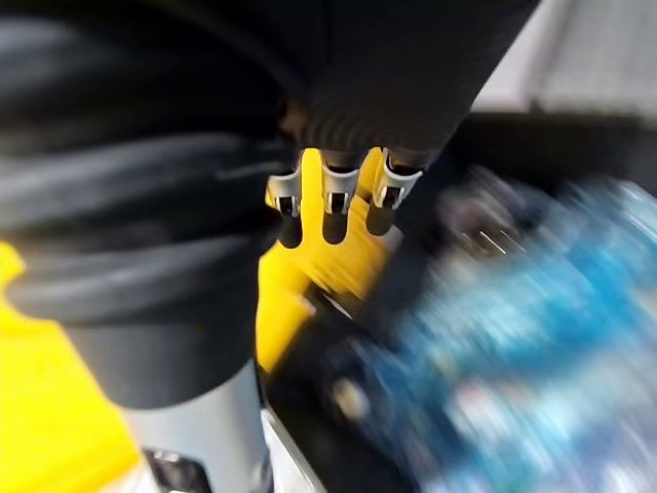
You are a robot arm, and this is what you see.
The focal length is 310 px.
How far away from the viewer does pixel (258,416) sit? Use metres.
Answer: 0.074 m
depth of pixel (246,320)
Use metres.
Answer: 0.062 m
Identify the one closer to the camera: pixel (476,26) or pixel (453,109).
Answer: Pixel (476,26)
